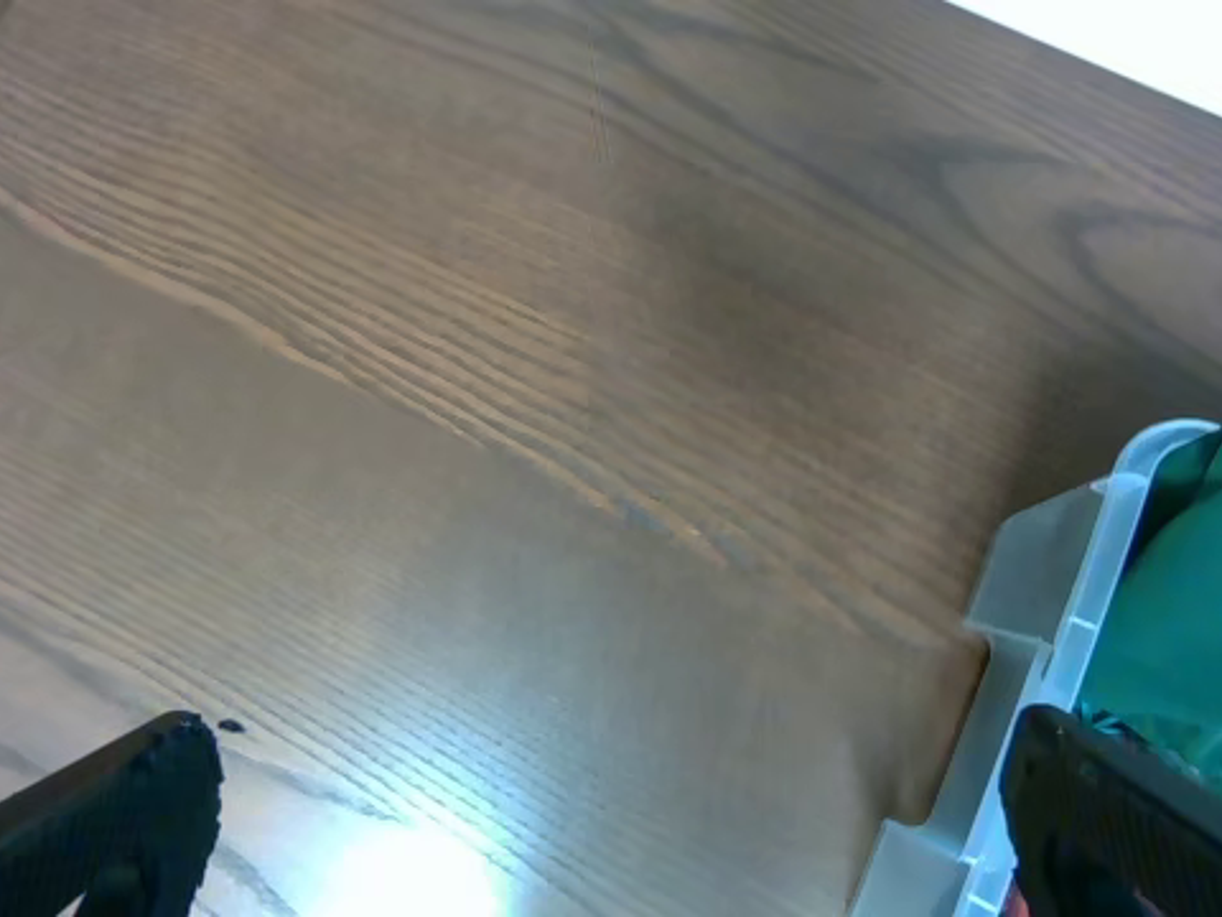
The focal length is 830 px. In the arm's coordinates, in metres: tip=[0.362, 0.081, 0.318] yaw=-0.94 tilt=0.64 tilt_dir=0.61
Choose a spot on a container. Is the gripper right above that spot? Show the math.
Container: at (1042, 671)
Spot straight below the gripper: (578, 647)
Error right in the image ≈ 0.164 m
Error up in the image ≈ -0.002 m
Image right, in the arm's axes = (cos(yaw), sin(yaw)) = (cos(-0.94), sin(-0.94)) = (0.590, -0.808)
Image up, in the arm's axes = (-sin(yaw), cos(yaw)) = (0.808, 0.590)
Move = error right × image right + error up × image up = 0.164 × (0.590, -0.808) + (-0.002) × (0.808, 0.590) = (0.095, -0.134) m
New position = tip + move = (0.362, 0.081) + (0.095, -0.134) = (0.457, -0.053) m
Length of the move = √(0.095² + (-0.134)²) = 0.164 m
Lined up (within 0.02 m)? 0.164 ≥ 0.02, so no
